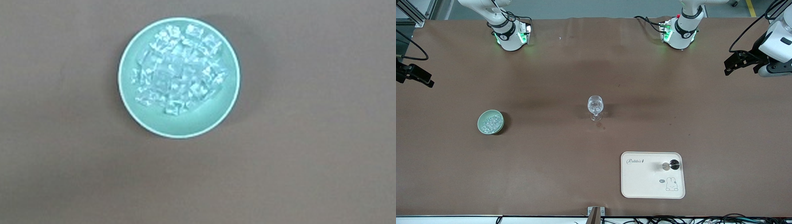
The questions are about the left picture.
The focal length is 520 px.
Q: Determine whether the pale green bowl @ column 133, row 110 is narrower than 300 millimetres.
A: yes
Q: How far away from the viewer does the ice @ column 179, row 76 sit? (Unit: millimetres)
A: I'd say 600 millimetres.
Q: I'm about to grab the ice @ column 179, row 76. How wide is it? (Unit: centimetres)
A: 10.0 centimetres, roughly.
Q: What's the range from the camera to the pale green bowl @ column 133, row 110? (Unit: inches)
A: The camera is 23.0 inches from the pale green bowl @ column 133, row 110.
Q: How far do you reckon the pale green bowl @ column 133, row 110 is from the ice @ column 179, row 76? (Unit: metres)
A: 0.066 metres
